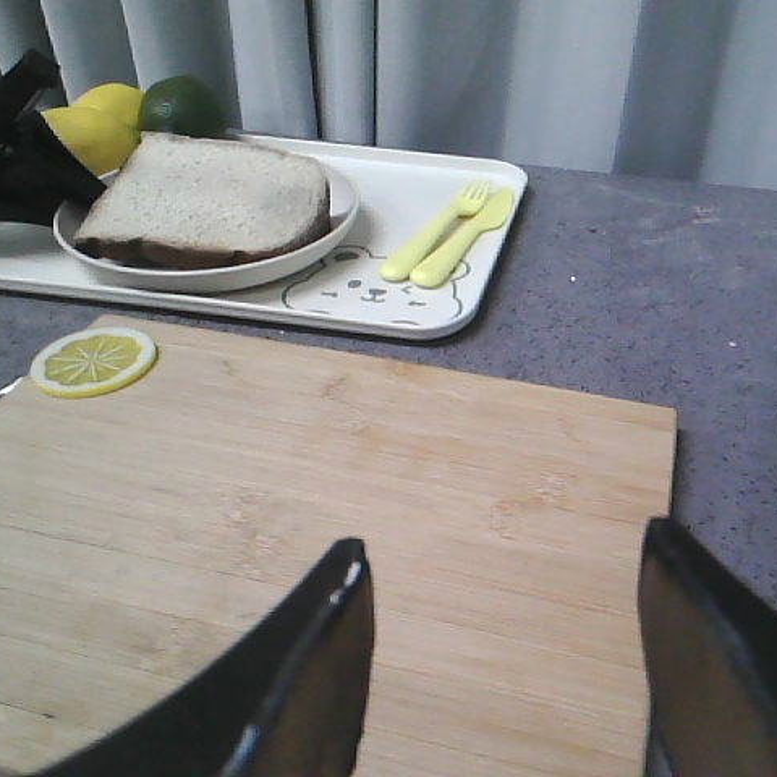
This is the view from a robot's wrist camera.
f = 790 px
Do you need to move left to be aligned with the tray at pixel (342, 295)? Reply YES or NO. YES
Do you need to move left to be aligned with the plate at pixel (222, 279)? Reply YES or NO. YES
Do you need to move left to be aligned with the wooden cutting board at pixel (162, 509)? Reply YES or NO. YES
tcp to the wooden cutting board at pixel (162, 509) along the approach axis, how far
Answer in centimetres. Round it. 20
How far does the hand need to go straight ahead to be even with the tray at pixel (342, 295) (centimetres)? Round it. 39
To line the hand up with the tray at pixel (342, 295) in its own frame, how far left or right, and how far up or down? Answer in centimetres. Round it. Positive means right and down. [-10, 6]
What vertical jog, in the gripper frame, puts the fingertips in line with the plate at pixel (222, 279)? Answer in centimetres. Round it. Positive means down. 5
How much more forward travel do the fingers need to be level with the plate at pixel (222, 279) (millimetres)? 371
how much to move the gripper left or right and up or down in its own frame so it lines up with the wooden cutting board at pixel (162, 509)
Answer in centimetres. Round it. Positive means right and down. [-15, 10]
